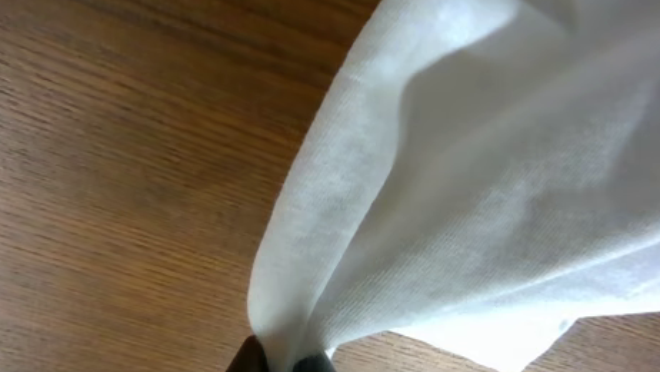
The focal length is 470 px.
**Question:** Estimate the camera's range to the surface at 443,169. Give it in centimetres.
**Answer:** 13.7 centimetres

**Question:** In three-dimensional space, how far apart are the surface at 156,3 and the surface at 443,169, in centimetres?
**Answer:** 8.9 centimetres

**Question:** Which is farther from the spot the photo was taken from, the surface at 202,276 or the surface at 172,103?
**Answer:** the surface at 202,276

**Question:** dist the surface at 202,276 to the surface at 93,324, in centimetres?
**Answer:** 4.3 centimetres

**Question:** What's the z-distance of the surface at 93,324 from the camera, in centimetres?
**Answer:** 14.9 centimetres

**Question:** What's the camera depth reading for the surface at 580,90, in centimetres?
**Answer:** 13.5 centimetres

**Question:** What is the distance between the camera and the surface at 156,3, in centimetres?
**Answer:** 11.1 centimetres

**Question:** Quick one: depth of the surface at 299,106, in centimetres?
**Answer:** 12.6 centimetres

